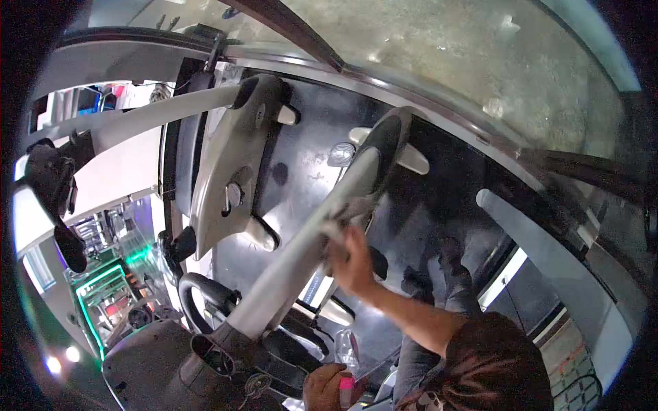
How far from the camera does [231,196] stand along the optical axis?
3.495ft

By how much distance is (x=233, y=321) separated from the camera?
0.24 m

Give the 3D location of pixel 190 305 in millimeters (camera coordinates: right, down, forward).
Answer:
(-323, 216, 342)

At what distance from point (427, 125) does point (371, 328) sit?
1.65 m

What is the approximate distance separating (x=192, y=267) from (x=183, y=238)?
4.873ft

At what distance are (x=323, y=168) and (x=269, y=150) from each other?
15.01 inches

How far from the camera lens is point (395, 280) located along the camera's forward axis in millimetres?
1241

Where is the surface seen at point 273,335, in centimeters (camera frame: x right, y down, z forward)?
(-10.3, 20.5, 28.2)

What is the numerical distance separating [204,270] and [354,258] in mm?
2335

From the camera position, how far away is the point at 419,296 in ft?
3.83

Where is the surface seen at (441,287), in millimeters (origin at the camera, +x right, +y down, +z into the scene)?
(618, 483, 1097)

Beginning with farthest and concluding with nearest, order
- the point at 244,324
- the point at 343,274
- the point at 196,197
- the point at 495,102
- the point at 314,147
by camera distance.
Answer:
the point at 314,147
the point at 196,197
the point at 495,102
the point at 343,274
the point at 244,324

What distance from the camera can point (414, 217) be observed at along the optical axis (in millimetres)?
1130

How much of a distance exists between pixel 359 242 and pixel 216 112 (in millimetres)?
1396

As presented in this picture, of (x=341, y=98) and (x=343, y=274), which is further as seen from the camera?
(x=341, y=98)

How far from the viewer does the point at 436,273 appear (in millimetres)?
1123

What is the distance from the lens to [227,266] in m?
1.88

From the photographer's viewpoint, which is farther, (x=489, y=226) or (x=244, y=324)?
(x=489, y=226)

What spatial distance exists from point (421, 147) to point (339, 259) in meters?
0.82

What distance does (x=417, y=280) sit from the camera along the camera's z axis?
1171 millimetres

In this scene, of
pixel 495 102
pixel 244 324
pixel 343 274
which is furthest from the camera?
pixel 495 102

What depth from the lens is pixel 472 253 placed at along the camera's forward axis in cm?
103.7

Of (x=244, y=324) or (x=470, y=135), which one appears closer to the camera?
(x=244, y=324)
